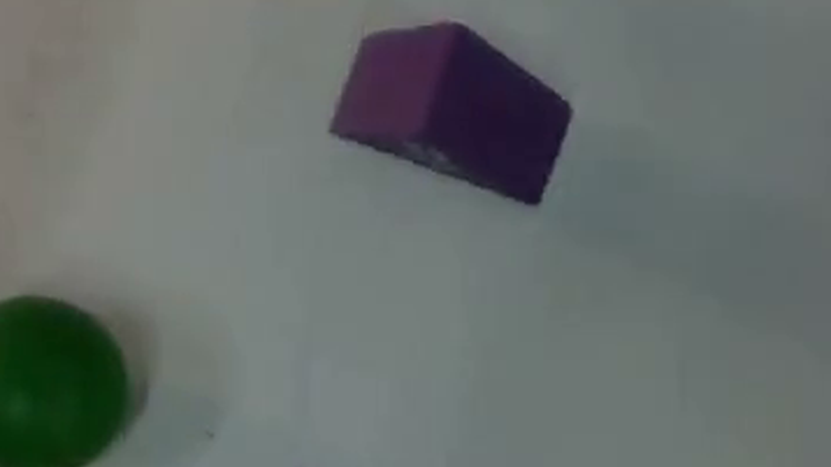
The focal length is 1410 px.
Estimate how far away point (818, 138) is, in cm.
36.9
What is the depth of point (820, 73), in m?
0.37
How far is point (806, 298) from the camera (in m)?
0.36
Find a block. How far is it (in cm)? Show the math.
Pixel: (435, 98)
Edge pixels: (355, 64), (563, 139)
Apparent size = √((563 − 355)² + (139 − 64)²) = 221 px
Physical size ≈ 5.8 cm
Distance = focal length × physical size ÷ apparent size = 1410 × 5.8 ÷ 221 = 37.0 cm
